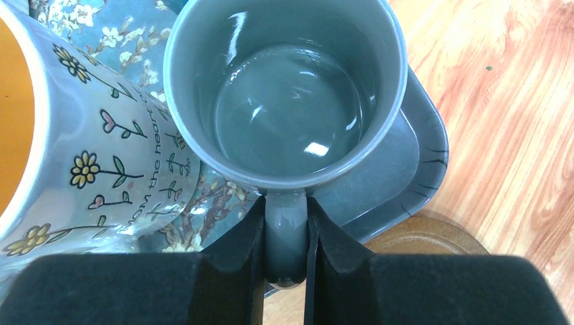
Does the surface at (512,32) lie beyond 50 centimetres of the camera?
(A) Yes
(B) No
(B) No
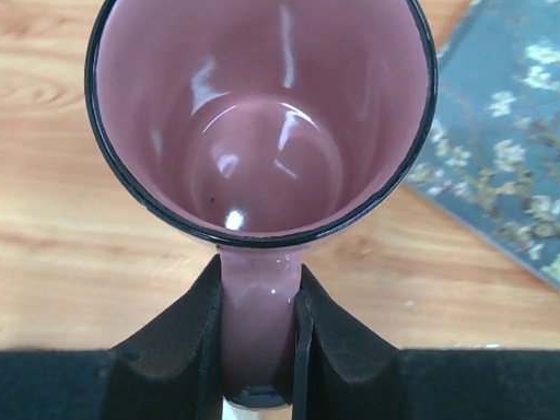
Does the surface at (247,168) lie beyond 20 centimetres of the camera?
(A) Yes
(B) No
(B) No
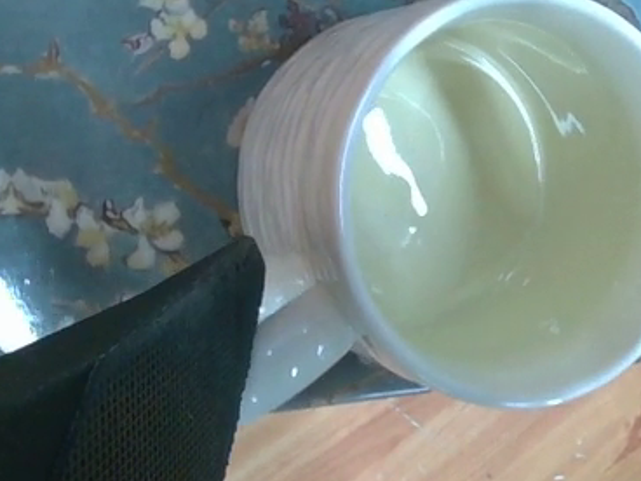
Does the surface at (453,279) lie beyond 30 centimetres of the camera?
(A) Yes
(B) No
(B) No
